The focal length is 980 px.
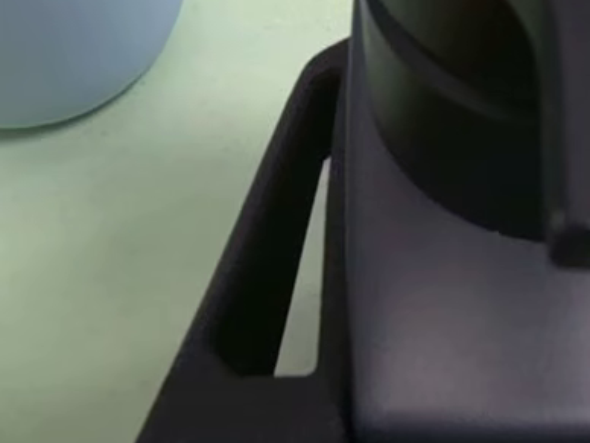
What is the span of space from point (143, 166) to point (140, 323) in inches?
1.30

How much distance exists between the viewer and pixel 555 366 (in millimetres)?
72

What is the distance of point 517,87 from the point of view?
6.4 centimetres

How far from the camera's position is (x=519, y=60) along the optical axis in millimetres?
62

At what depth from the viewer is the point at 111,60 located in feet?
0.631

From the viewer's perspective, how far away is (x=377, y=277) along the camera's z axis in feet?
0.251

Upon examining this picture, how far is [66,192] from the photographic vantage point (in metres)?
0.205

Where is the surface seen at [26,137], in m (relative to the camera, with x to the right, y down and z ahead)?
(-0.055, -0.018, 0.212)

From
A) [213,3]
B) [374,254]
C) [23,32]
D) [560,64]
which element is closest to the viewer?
[560,64]

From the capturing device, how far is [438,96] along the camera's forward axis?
68 millimetres

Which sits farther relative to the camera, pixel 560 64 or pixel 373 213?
pixel 373 213

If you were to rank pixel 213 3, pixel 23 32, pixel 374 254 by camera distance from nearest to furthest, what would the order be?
pixel 374 254
pixel 23 32
pixel 213 3

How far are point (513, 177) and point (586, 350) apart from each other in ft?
0.047

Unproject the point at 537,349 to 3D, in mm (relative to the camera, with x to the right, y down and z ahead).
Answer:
(18, 9, 73)

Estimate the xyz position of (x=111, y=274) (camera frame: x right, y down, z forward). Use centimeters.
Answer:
(-3.4, 1.0, 19.7)

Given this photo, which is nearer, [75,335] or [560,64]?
[560,64]

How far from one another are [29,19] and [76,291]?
0.054 meters

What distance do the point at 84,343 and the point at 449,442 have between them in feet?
0.423

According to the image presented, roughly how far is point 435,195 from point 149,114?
0.461 feet

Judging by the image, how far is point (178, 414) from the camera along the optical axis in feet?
0.262

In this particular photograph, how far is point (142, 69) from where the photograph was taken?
0.670 feet
